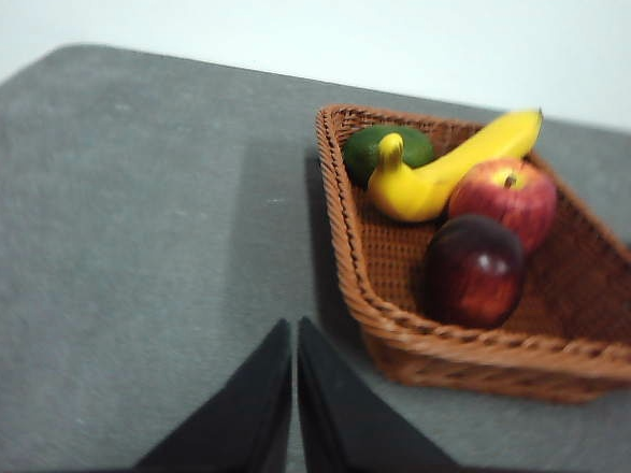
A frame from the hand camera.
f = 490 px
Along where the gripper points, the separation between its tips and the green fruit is 295 mm.
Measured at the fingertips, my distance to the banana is 297 mm.
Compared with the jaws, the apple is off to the right.
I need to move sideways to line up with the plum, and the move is 99 mm to the right.
